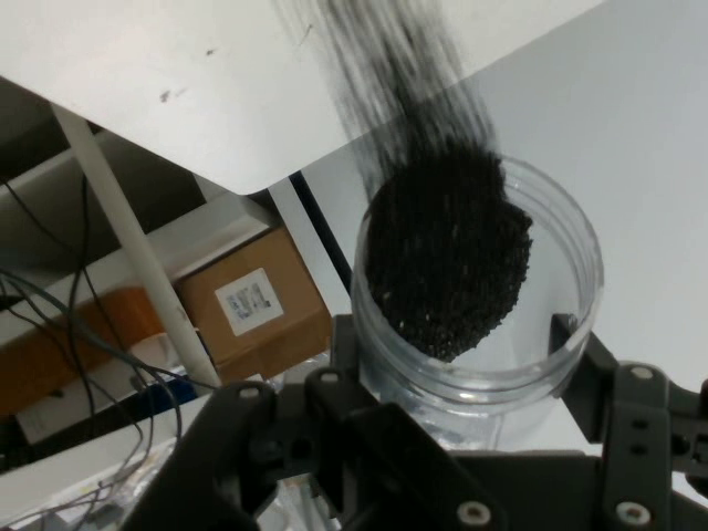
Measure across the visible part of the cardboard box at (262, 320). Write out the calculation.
Actual span: about 24.0 cm
Opposite edges: (229, 256), (287, 368)
Span in the image = sqrt((287 - 229)^2 + (368 - 256)^2) = 126 px
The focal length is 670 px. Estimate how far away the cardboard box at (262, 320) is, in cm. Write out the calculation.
Depth = focal length * actual span / span in the image = 670 * 24.0 / 126 = 127.6 cm
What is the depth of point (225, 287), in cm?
124.2
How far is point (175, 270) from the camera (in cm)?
118.7
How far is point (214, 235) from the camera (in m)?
1.116
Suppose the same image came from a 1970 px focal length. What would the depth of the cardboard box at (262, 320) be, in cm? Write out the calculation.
Depth = focal length * actual span / span in the image = 1970 * 24.0 / 126 = 375.2 cm
